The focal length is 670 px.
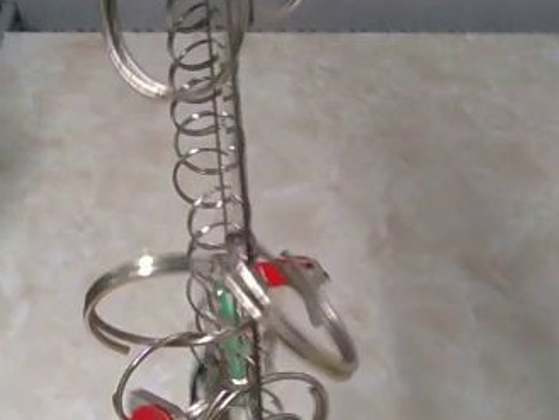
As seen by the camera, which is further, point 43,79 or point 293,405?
point 43,79

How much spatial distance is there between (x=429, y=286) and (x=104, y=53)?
377 mm

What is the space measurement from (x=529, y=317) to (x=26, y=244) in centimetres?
33.3

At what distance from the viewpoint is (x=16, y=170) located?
0.50 metres

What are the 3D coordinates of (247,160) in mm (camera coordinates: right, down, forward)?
(-25, -38, 526)

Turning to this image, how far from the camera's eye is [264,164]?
526 millimetres

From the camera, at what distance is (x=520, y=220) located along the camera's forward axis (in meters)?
0.50

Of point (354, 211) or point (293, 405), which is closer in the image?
point (293, 405)

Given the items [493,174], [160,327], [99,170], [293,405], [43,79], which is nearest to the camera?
[293,405]

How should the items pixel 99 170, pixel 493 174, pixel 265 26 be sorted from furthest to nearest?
pixel 265 26
pixel 493 174
pixel 99 170

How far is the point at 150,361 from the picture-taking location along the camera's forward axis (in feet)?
1.25

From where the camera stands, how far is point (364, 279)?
0.44 meters

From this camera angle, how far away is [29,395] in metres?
0.36

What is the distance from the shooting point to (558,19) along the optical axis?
2.610 feet

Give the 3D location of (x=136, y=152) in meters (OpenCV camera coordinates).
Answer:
(-0.111, -0.044, 0.525)

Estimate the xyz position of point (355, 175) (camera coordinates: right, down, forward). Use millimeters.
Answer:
(59, -26, 523)

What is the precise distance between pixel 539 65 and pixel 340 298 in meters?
0.39

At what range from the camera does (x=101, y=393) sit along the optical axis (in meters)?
0.36

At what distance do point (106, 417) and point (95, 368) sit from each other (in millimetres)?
33

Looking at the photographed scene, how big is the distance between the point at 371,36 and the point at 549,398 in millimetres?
431

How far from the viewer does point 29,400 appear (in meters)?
0.36

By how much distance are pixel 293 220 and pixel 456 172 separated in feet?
0.49

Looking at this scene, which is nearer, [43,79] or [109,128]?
[109,128]
